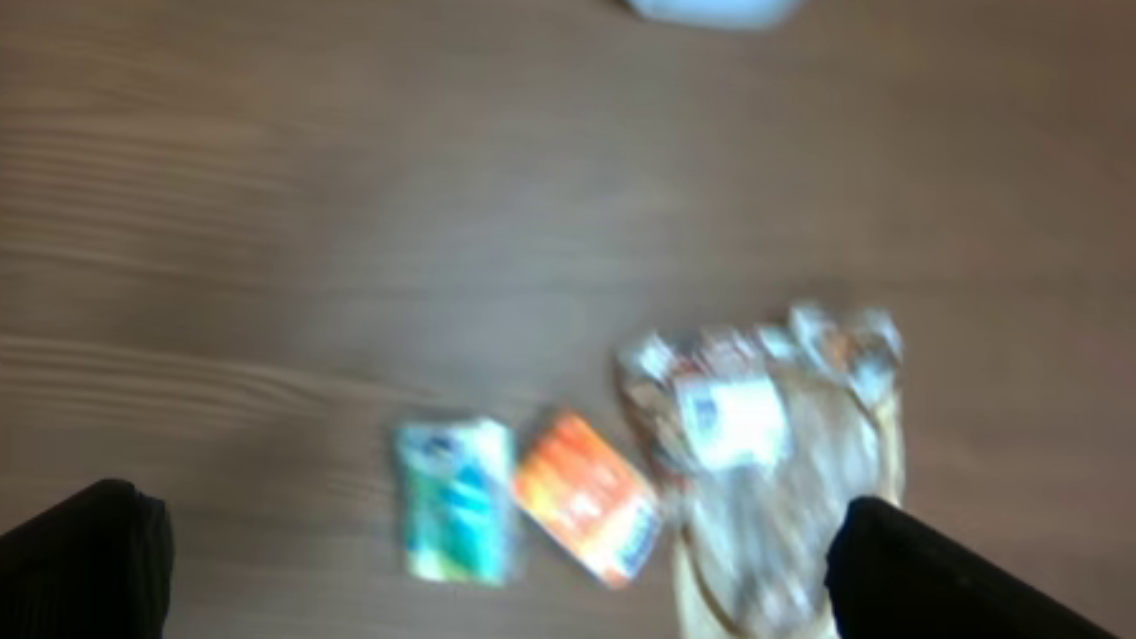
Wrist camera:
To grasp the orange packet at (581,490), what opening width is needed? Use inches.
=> Width-wise, the orange packet at (581,490) comes in at 2.0 inches.
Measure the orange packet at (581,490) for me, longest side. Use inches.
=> In the real world, the longest dimension of the orange packet at (581,490) is about 3.0 inches.
